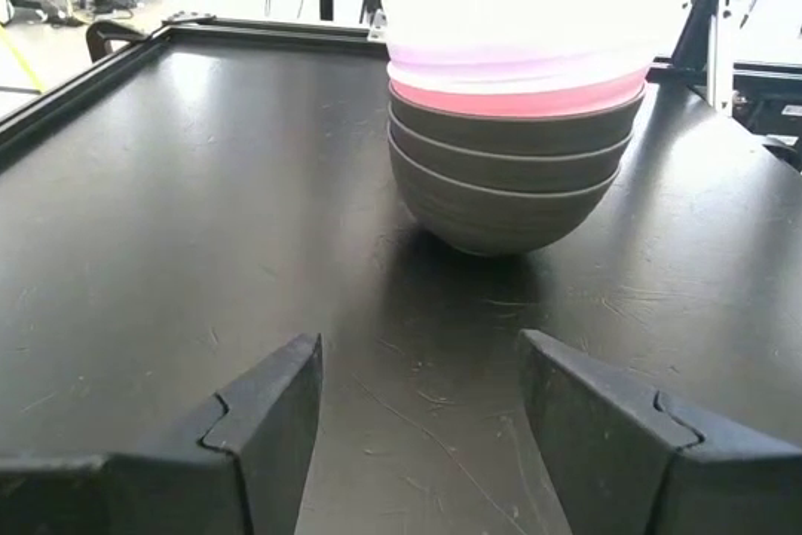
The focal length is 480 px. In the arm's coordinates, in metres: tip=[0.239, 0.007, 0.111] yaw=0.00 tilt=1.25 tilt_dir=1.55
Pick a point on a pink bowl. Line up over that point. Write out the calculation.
Pink bowl: pixel (584, 98)
Where the gripper would land: below the image
Offset right in the image ≈ 0.086 m
Offset up in the image ≈ 0.154 m
Image right, in the arm's axes = (cos(yaw), sin(yaw)) = (cos(0.00), sin(0.00)) = (1.000, 0.000)
Image up, in the arm's axes = (-sin(yaw), cos(yaw)) = (0.000, 1.000)
Move = offset right × image right + offset up × image up = 0.086 × (1.000, 0.000) + 0.154 × (0.000, 1.000) = (0.086, 0.154) m
New position = tip + move = (0.239, 0.007) + (0.086, 0.154) = (0.325, 0.161) m
Distance to move = √(0.086² + 0.154²) = 0.176 m
Lined up before the move (within 0.02 m)? 0.176 ≥ 0.02, so no
